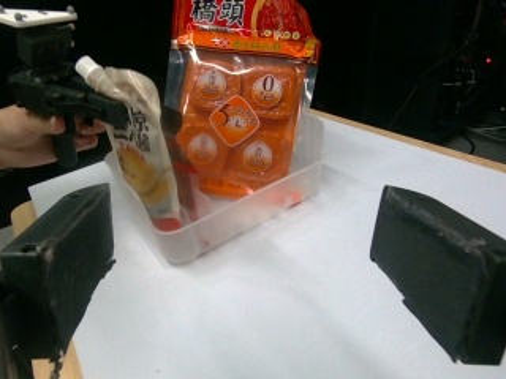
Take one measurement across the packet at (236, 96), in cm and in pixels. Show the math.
Actual size ≈ 17.9 cm
Opposite edges: (166, 90), (309, 103)
Apparent size = sqrt((309 - 166)^2 + (103 - 90)^2) = 144 px
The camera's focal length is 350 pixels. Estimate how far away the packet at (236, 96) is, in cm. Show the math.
Distance = focal length * actual size / apparent size = 350 * 17.9 / 144 = 43.5 cm
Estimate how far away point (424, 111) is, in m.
1.476
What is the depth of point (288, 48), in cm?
41.2
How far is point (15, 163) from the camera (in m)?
0.395
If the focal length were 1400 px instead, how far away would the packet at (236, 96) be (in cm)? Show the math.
Distance = focal length * actual size / apparent size = 1400 * 17.9 / 144 = 174.0 cm
